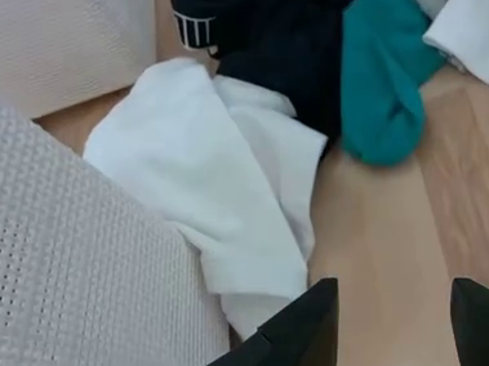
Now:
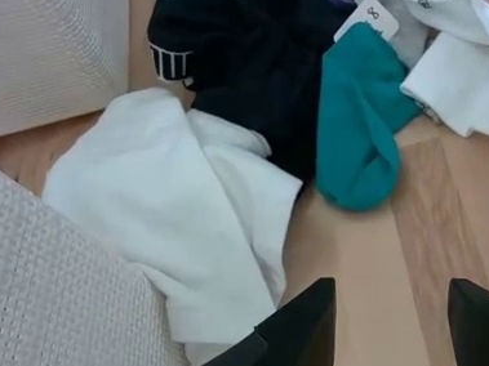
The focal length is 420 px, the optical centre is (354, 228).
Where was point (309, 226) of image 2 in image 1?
[337, 181]
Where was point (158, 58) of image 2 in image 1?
[182, 26]
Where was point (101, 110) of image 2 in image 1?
[131, 84]
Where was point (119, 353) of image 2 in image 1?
[159, 302]
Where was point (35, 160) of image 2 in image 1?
[75, 136]
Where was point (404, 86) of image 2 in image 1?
[427, 37]
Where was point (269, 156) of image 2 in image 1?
[294, 115]
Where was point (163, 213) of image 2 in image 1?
[193, 172]
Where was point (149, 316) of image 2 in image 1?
[185, 271]
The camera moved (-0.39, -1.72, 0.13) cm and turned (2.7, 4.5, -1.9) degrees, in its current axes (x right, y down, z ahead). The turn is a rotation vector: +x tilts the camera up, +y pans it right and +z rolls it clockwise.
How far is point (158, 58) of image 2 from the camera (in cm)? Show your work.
Match in image 1: (182, 26)
Lens distortion: small
Without the rotation = (182, 26) rotated by (-2.7, -4.5, 1.9) degrees = (153, 37)
Parallax in y = 37 - 58 = -21 px
Pixels from centre = 37 - 228 = -191 px
Depth = (focal length * move down - pixels from centre * move ahead) / parallax = (420 * (-1.72) - (-191) * 0.13) / (-21) = (-722.4 - (-24.83)) / (-21) = -697.57 / (-21) = 33.2 cm
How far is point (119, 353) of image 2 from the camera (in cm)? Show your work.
Match in image 1: (159, 302)
Lens distortion: small
Without the rotation = (159, 302) rotated by (-2.7, -4.5, 1.9) degrees = (112, 319)
Parallax in y = 319 - 353 = -34 px
Pixels from centre = 319 - 228 = 91 px
Depth = (focal length * move down - pixels from centre * move ahead) / parallax = (420 * (-1.72) - 91 * 0.13) / (-34) = (-722.4 - 11.83) / (-34) = -734.23 / (-34) = 21.6 cm
